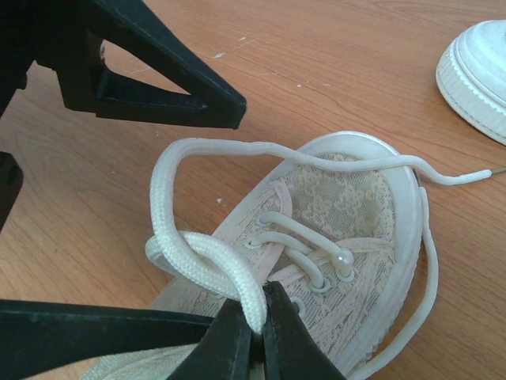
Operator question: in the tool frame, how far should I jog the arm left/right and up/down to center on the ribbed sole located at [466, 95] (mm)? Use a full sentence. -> To center the ribbed sole located at [466, 95] on the tool axis, the gripper moves 153 mm right and 36 mm up.
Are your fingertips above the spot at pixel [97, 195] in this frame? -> No.
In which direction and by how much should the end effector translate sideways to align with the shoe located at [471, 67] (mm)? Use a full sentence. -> The side offset from the fingertips to the shoe located at [471, 67] works out to 153 mm right.
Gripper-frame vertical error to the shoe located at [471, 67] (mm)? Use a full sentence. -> The up/down move of the end effector in its own frame that lines it up with the shoe located at [471, 67] is 55 mm up.
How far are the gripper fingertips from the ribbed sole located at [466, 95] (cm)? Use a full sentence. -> From the fingertips, the distance to the ribbed sole located at [466, 95] comes to 22.8 cm.
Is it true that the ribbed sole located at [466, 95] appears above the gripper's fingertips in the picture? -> Yes.
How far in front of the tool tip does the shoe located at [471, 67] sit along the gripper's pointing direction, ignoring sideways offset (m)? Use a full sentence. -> Ignoring sideways offset, the shoe located at [471, 67] is ahead of the fingertips along the tool axis by 0.168 m.
